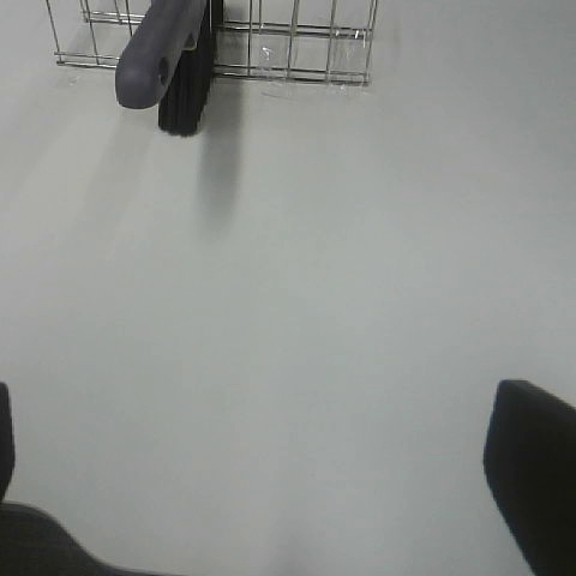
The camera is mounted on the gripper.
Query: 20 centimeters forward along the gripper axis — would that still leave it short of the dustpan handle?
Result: Yes
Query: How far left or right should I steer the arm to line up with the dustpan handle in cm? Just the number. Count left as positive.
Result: 4.5
